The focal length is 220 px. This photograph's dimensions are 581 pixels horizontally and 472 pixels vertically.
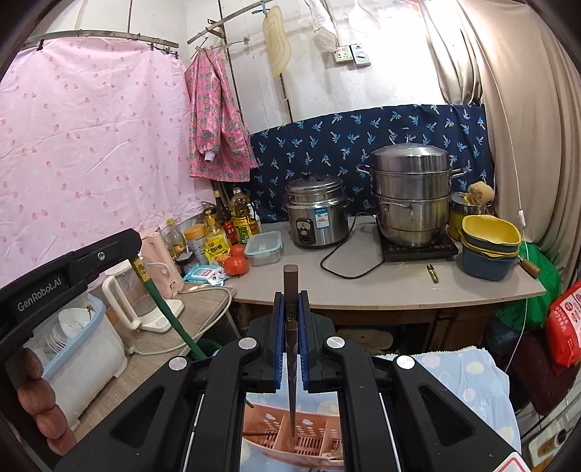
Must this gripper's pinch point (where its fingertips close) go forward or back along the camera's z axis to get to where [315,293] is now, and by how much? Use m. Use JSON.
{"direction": "forward", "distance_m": 0.534}

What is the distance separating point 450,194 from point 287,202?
0.618 m

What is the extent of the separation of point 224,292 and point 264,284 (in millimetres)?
140

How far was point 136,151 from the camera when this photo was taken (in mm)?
705

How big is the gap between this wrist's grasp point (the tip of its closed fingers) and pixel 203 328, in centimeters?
53.6

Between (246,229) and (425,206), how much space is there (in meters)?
0.744

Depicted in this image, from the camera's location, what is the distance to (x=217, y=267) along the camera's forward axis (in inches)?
33.38

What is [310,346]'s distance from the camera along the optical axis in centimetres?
7.6

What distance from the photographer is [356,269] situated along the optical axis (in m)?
0.729

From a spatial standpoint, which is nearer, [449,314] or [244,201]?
[449,314]

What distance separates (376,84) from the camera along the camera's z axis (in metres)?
0.839

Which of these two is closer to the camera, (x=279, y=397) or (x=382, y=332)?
(x=279, y=397)

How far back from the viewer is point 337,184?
2.726 feet

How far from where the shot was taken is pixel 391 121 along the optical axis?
814mm

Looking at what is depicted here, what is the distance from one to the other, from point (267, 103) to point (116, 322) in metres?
1.242

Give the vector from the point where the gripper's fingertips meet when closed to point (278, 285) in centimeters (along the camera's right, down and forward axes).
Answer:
(-4.7, 10.0, 61.0)

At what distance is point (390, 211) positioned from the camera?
675 millimetres

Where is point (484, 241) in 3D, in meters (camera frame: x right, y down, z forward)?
(0.535, -0.008, 0.455)

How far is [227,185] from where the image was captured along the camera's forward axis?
3.921 ft

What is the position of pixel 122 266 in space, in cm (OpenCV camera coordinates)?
(-47.2, 6.2, 49.6)

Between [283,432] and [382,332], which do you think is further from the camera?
[382,332]

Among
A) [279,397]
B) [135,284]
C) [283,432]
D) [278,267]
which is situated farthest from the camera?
[278,267]

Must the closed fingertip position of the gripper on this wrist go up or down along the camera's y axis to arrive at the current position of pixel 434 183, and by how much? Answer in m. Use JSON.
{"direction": "up", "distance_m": 0.221}

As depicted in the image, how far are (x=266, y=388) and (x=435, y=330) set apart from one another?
2.923 feet

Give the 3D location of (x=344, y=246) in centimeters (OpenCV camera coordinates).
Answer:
(21.2, 1.0, 89.2)

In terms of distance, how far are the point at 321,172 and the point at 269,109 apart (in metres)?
0.462

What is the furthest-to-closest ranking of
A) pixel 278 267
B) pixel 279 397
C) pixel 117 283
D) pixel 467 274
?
pixel 278 267 → pixel 467 274 → pixel 117 283 → pixel 279 397
